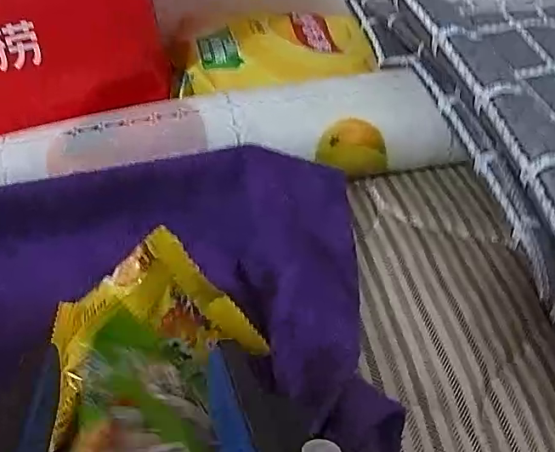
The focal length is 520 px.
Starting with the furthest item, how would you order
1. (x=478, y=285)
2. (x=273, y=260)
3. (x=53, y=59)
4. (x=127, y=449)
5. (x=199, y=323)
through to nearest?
(x=53, y=59)
(x=478, y=285)
(x=273, y=260)
(x=199, y=323)
(x=127, y=449)

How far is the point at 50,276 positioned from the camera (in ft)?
0.760

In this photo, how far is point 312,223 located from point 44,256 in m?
0.132

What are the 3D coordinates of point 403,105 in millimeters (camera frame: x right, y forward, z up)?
(73, 284, 65)

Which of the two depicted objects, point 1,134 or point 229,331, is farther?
point 1,134

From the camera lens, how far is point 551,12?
334 mm

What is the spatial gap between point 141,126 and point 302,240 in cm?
10.4

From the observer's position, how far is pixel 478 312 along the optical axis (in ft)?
0.750

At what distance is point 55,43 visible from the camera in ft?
0.844

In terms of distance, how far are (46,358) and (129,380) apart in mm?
51

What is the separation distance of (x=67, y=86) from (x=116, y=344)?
182 mm

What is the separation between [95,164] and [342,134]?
0.129 metres

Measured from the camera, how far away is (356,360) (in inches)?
6.56

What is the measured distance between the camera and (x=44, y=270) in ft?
0.767

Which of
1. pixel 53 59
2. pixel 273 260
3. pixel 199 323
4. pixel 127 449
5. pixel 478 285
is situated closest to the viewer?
pixel 127 449

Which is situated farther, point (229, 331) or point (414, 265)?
point (414, 265)

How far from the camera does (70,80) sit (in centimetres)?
27.2

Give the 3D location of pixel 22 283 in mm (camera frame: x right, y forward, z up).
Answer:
(-121, 228, -29)

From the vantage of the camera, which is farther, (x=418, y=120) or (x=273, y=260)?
(x=418, y=120)

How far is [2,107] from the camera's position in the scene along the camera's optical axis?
0.900 ft

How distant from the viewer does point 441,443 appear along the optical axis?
18.2 centimetres

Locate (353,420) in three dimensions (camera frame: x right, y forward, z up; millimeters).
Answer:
(25, 147, -56)

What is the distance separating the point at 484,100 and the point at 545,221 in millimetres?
62
